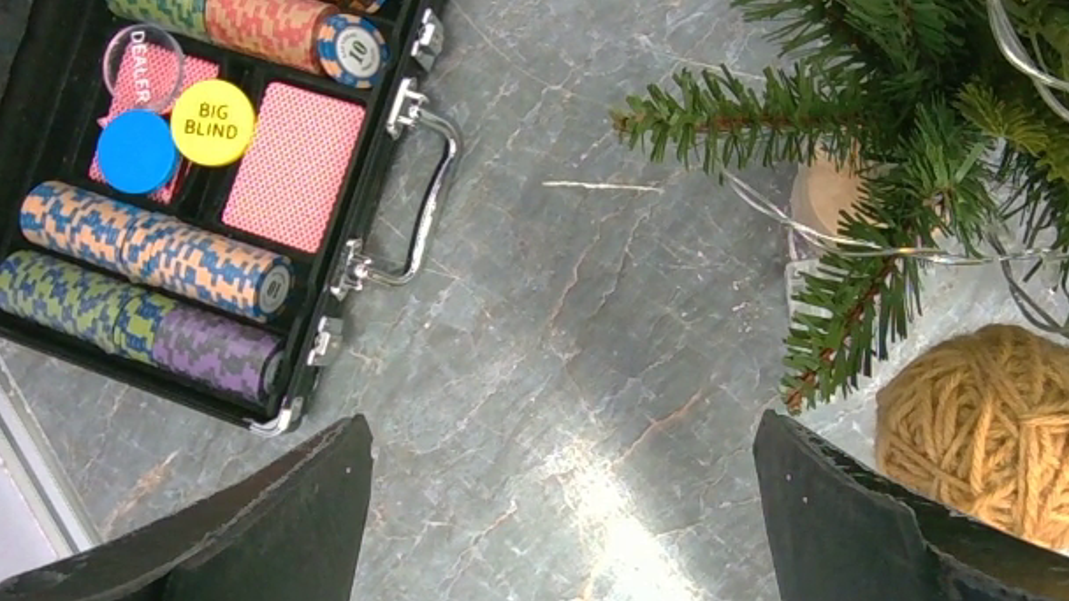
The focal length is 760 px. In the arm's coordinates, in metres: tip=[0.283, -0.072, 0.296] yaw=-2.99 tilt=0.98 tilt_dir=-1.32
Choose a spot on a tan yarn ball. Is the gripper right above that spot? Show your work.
Tan yarn ball: at (1010, 438)
Where the gripper would land: (642, 415)
Gap right in the image: about 0.091 m
Gap up in the image: about -0.002 m
Image right, in the arm's axes = (cos(yaw), sin(yaw)) = (cos(-2.99), sin(-2.99)) = (-0.989, -0.151)
Image up, in the arm's axes = (-sin(yaw), cos(yaw)) = (0.151, -0.989)
Move = gap right * image right + gap up * image up = 0.091 * (-0.989, -0.151) + (-0.002) * (0.151, -0.989) = (-0.090, -0.012) m
Goal = tip + move = (0.283, -0.072) + (-0.090, -0.012) = (0.193, -0.084) m
Length of the move = sqrt((-0.090)^2 + (-0.012)^2) = 0.091 m
Lined up (within 0.02 m)? 0.091 >= 0.02, so no
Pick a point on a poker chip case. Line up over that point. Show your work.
Poker chip case: at (181, 285)
Where the gripper would land: (642, 415)
Gap right in the image: about -0.251 m
Gap up in the image: about 0.072 m
Image right, in the arm's axes = (cos(yaw), sin(yaw)) = (cos(-2.99), sin(-2.99)) = (-0.989, -0.151)
Image up, in the arm's axes = (-sin(yaw), cos(yaw)) = (0.151, -0.989)
Move = gap right * image right + gap up * image up = -0.251 * (-0.989, -0.151) + 0.072 * (0.151, -0.989) = (0.259, -0.033) m
Goal = tip + move = (0.283, -0.072) + (0.259, -0.033) = (0.542, -0.105) m
Length of the move = sqrt(0.259^2 + (-0.033)^2) = 0.261 m
Lined up already (within 0.02 m)? 0.261 >= 0.02, so no
